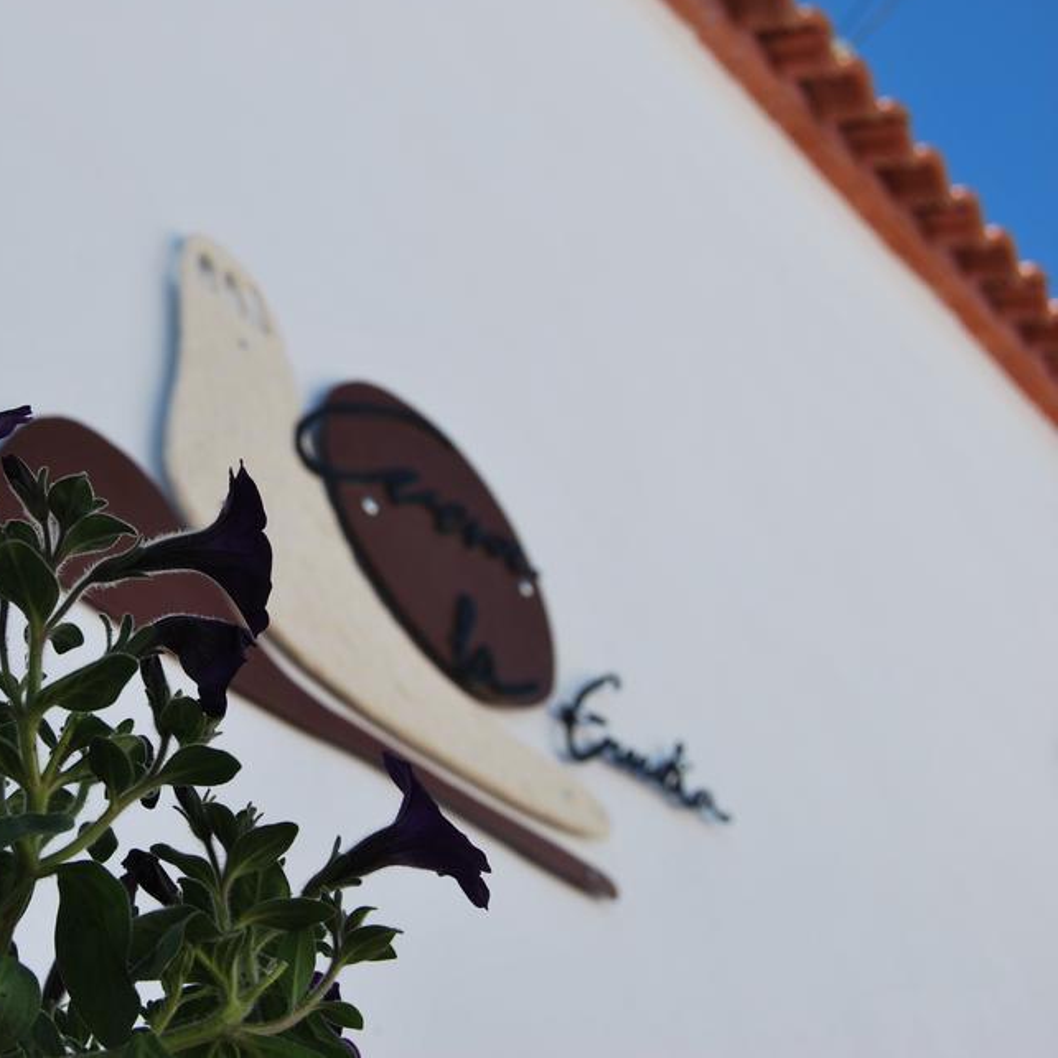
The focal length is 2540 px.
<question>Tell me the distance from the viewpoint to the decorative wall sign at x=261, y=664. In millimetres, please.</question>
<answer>The range from the camera to the decorative wall sign at x=261, y=664 is 2697 millimetres.</answer>
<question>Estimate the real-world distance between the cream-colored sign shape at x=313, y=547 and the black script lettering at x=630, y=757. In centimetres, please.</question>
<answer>Taking depth into account, the cream-colored sign shape at x=313, y=547 and the black script lettering at x=630, y=757 are 61 centimetres apart.</answer>
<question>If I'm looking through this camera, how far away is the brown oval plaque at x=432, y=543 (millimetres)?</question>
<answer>The z-distance from the camera to the brown oval plaque at x=432, y=543 is 3186 millimetres.</answer>
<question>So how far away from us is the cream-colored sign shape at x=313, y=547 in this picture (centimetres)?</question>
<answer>The distance from the camera to the cream-colored sign shape at x=313, y=547 is 295 centimetres.</answer>
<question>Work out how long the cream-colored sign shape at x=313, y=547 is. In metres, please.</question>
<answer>The longest visible dimension of the cream-colored sign shape at x=313, y=547 is 0.82 metres.</answer>
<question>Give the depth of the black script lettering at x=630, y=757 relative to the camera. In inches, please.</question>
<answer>From the viewpoint of this photo, the black script lettering at x=630, y=757 is 129 inches away.</answer>
